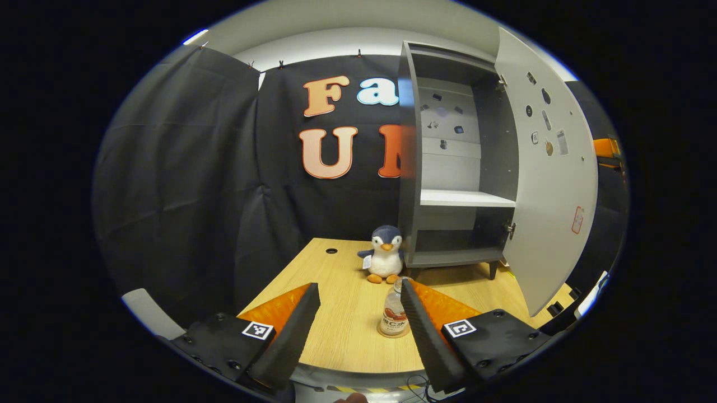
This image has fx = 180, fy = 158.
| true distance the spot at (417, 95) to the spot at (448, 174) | 45.2 cm. |
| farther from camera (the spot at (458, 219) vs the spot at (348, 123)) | The spot at (348, 123). |
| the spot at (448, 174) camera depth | 72.2 cm. |
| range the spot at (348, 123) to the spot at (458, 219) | 81.0 cm. |
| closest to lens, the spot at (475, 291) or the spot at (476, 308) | The spot at (476, 308). |
